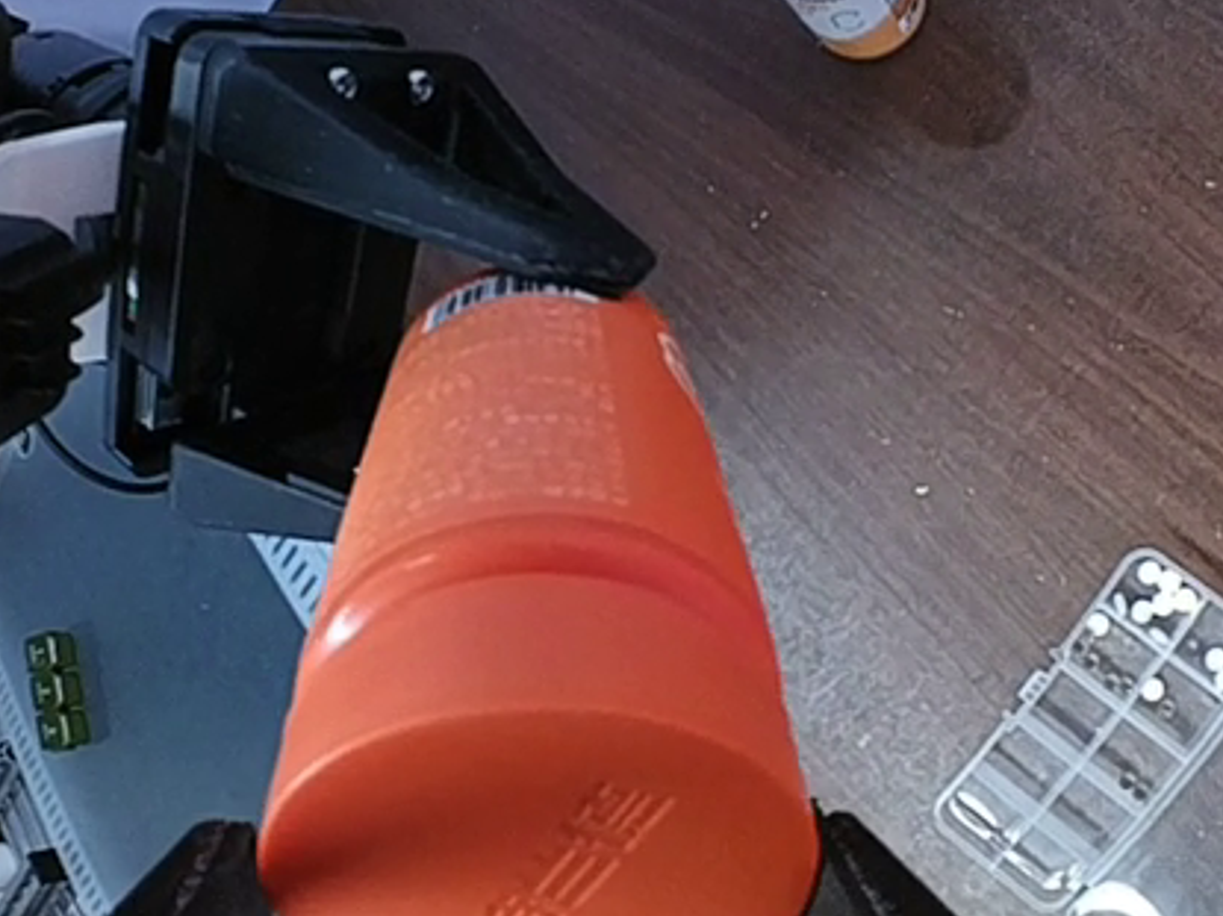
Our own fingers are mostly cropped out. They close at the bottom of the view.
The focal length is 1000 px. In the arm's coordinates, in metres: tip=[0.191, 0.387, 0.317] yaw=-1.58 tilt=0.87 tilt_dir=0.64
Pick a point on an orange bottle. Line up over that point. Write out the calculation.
Orange bottle: pixel (540, 817)
Spot straight below the gripper: (522, 871)
Offset right in the image ≈ 0.013 m
Offset up in the image ≈ 0.011 m
Image right, in the arm's axes = (cos(yaw), sin(yaw)) = (cos(-1.58), sin(-1.58)) = (-0.009, -1.000)
Image up, in the arm's axes = (-sin(yaw), cos(yaw)) = (1.000, -0.009)
Move = offset right × image right + offset up × image up = 0.013 × (-0.009, -1.000) + 0.011 × (1.000, -0.009) = (0.011, -0.013) m
New position = tip + move = (0.191, 0.387) + (0.011, -0.013) = (0.202, 0.374) m
Length of the move = √(0.011² + (-0.013)²) = 0.017 m
Lined up before moving (within 0.02 m)? 0.017 < 0.02, so yes
